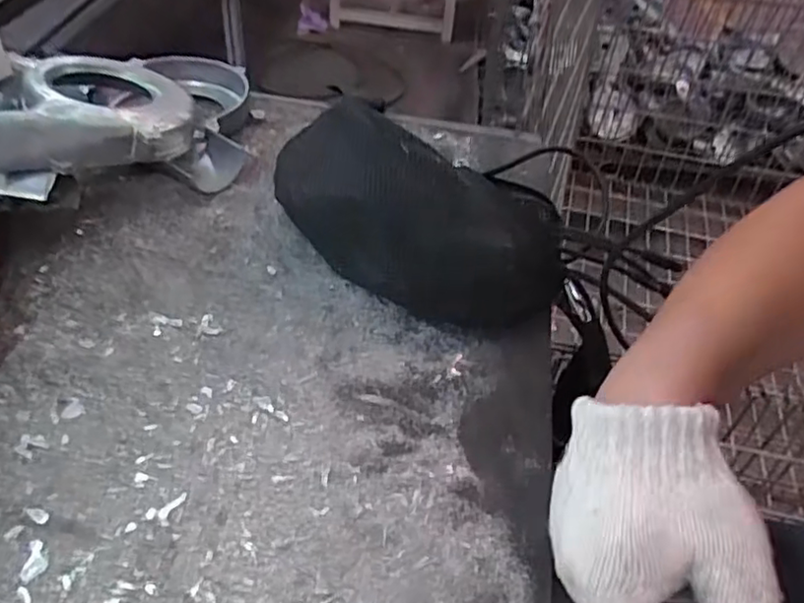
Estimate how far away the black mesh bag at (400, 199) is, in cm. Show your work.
Opposite edges: (282, 146), (547, 306)
Actual size ≈ 25.1 cm
Apparent size = √((547 - 282)² + (306 - 146)²) = 310 px
Focal length ≈ 660 px
Depth = focal length · actual size / apparent size = 660 · 25.1 / 310 = 53.4 cm
